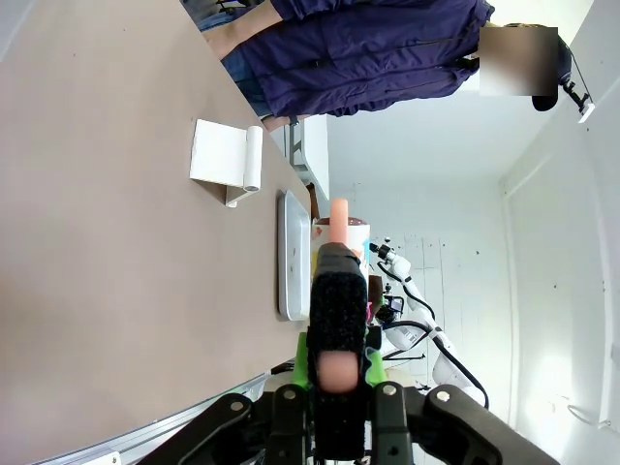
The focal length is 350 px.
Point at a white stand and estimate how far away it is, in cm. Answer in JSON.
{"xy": [227, 154], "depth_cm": 52.6}
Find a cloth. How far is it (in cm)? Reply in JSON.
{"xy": [341, 57], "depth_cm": 80.3}
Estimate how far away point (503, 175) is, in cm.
362.6
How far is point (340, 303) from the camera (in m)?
0.109
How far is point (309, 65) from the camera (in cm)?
81.7
